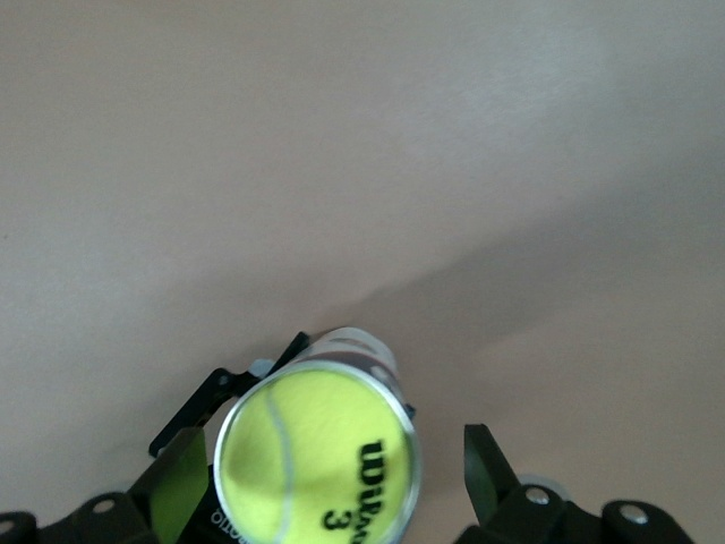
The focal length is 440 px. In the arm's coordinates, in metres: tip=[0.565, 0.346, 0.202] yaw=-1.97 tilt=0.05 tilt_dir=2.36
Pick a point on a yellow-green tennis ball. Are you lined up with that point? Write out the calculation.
Yellow-green tennis ball: pixel (313, 461)
Where the gripper would land: (336, 432)
Offset right in the image ≈ -0.008 m
Offset up in the image ≈ -0.011 m
Image right, in the arm's axes = (cos(yaw), sin(yaw)) = (cos(-1.97), sin(-1.97)) = (-0.389, -0.921)
Image up, in the arm's axes = (-sin(yaw), cos(yaw)) = (0.921, -0.389)
Move = offset right · image right + offset up · image up = -0.008 · (-0.389, -0.921) + (-0.011) · (0.921, -0.389) = (-0.007, 0.012) m
Target = tip + move = (0.565, 0.346) + (-0.007, 0.012) = (0.558, 0.358) m
Length of the move = √((-0.007)² + 0.012²) = 0.014 m
Lined up (within 0.02 m)? 0.014 < 0.02, so yes
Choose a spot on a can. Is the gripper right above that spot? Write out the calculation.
Can: pixel (366, 367)
Where the gripper would land: (336, 432)
Offset right in the image ≈ 0.011 m
Offset up in the image ≈ 0.017 m
Image right, in the arm's axes = (cos(yaw), sin(yaw)) = (cos(-1.97), sin(-1.97)) = (-0.389, -0.921)
Image up, in the arm's axes = (-sin(yaw), cos(yaw)) = (0.921, -0.389)
Move = offset right · image right + offset up · image up = 0.011 · (-0.389, -0.921) + 0.017 · (0.921, -0.389) = (0.011, -0.017) m
Target = tip + move = (0.565, 0.346) + (0.011, -0.017) = (0.576, 0.329) m
Length of the move = √(0.011² + (-0.017)²) = 0.02025 m
Lined up (within 0.02 m)? 0.02025 ≥ 0.02, so no
